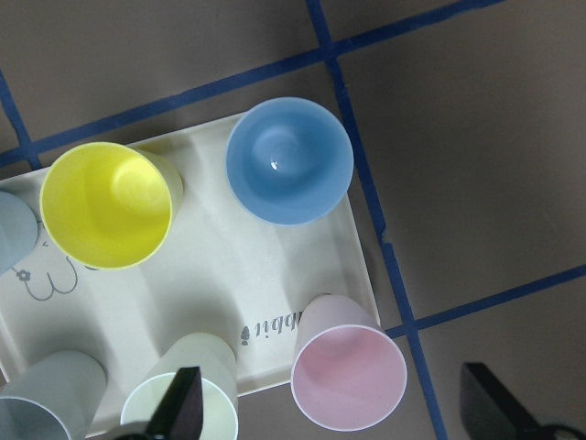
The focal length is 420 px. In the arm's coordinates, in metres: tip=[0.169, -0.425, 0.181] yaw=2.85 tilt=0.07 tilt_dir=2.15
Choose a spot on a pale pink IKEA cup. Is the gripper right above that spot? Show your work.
Pale pink IKEA cup: pixel (349, 373)
Going straight down, the gripper lands at: (300, 255)
Error right in the picture ≈ 0.036 m
Error up in the picture ≈ -0.091 m
Picture right, in the arm's axes = (cos(yaw), sin(yaw)) = (cos(2.85), sin(2.85)) = (-0.958, 0.287)
Picture up, in the arm's axes = (-sin(yaw), cos(yaw)) = (-0.287, -0.958)
Move = error right · picture right + error up · picture up = 0.036 · (-0.958, 0.287) + (-0.091) · (-0.287, -0.958) = (-0.008, 0.098) m
New position = tip + move = (0.169, -0.425) + (-0.008, 0.098) = (0.161, -0.327) m
Length of the move = √((-0.008)² + 0.098²) = 0.098 m
Lined up (within 0.02 m)? 0.098 ≥ 0.02, so no
